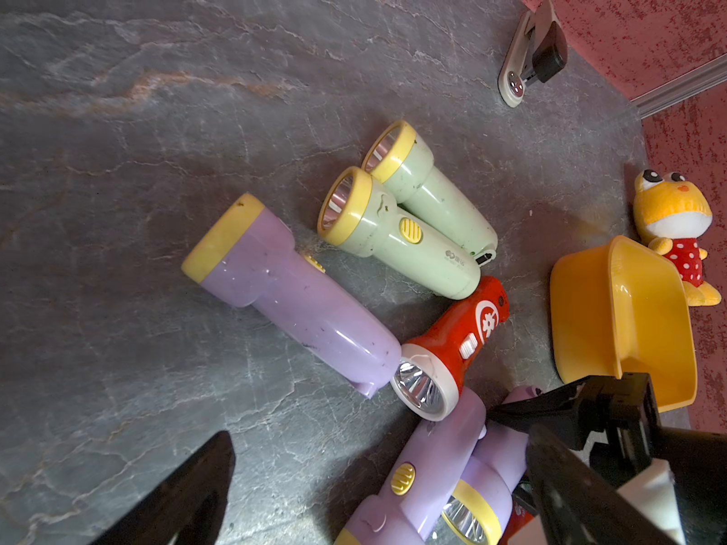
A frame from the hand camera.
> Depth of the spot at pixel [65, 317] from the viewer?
approx. 13.6 cm
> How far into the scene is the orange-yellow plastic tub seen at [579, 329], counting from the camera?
approx. 28.7 cm
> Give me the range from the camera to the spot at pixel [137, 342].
approx. 14.7 cm
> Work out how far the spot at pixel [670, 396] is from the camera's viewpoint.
approx. 33.9 cm
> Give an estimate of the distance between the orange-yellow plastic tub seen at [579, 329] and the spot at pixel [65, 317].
approx. 37.0 cm
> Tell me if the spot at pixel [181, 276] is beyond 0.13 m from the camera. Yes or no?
yes
